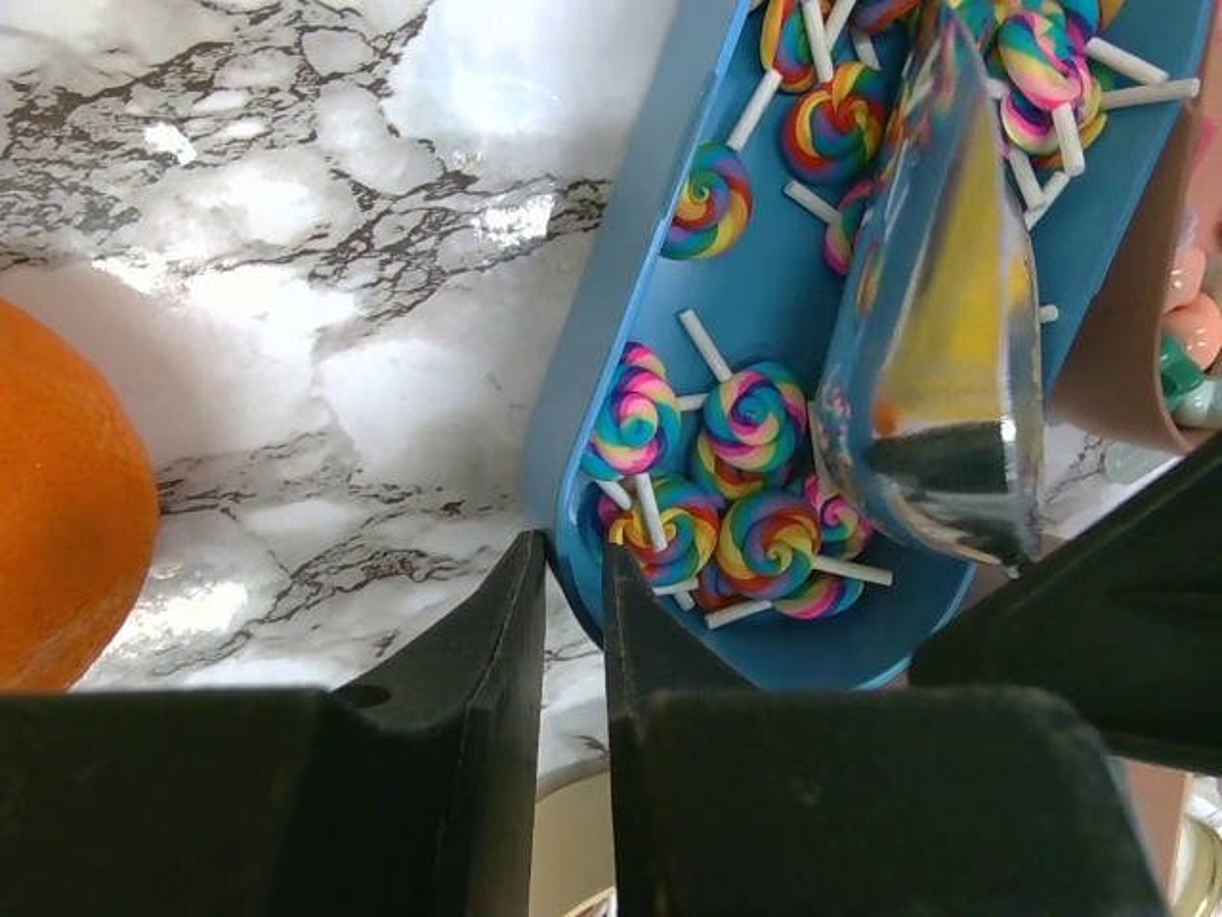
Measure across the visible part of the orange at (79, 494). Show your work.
Physical span ≈ 5.0 cm
Endpoints: (79, 356), (79, 675)
Span in pixels = 675 - 356 = 319 px
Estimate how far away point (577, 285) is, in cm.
17.0
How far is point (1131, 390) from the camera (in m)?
0.187
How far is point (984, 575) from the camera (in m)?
0.180
